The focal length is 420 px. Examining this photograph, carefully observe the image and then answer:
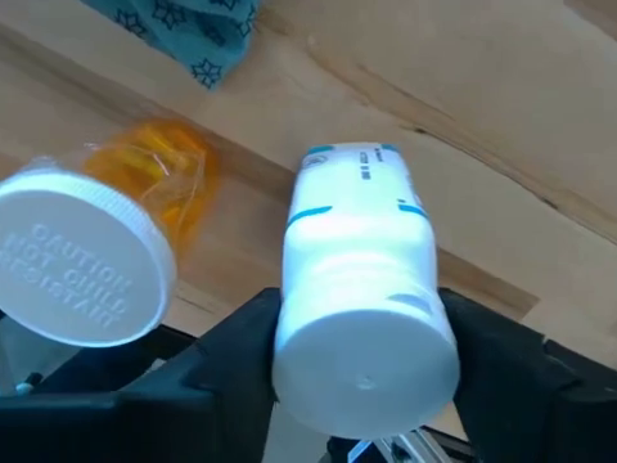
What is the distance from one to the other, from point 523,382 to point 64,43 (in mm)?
158

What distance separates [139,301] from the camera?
10.1cm

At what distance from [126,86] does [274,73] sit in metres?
0.050

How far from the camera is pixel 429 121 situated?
0.467 feet

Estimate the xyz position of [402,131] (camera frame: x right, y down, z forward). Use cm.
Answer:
(3.3, -3.5, 14.5)

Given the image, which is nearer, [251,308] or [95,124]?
[251,308]

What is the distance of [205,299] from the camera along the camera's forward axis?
0.186 m

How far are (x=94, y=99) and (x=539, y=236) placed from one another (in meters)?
0.171

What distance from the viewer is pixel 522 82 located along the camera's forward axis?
0.134 metres

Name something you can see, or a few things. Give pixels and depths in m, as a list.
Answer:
- white cap [98,251]: 0.095 m

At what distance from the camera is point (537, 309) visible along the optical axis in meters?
0.179

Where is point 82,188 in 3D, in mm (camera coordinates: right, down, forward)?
(-48, -9, 90)

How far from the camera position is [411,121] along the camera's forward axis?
0.143 metres

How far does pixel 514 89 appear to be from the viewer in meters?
0.135

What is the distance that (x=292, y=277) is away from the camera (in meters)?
0.100

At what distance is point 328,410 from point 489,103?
0.362 feet

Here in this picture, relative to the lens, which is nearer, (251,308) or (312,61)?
(251,308)
